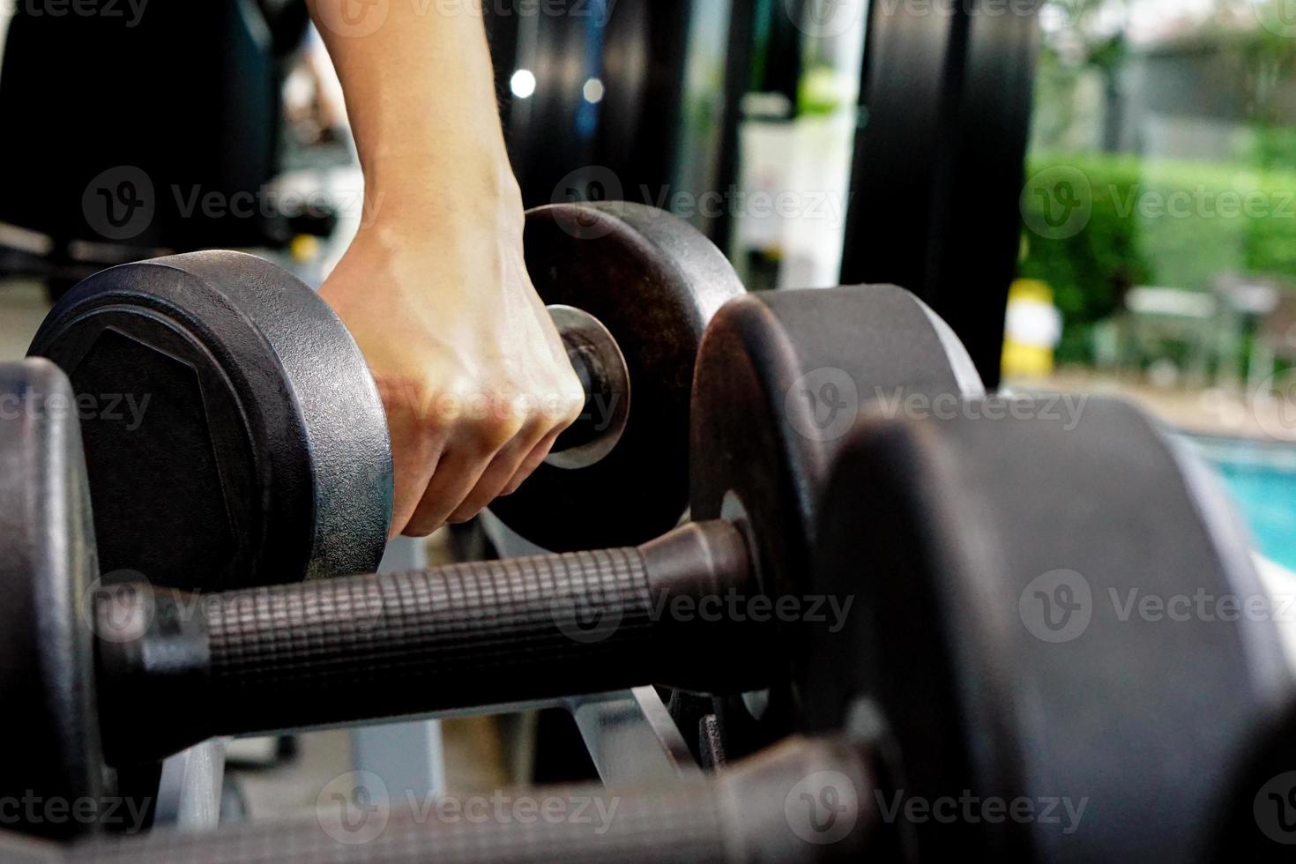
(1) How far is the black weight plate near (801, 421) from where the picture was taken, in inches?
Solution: Depth: 21.2 inches.
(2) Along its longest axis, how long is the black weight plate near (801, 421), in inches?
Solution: My estimate is 5.4 inches.
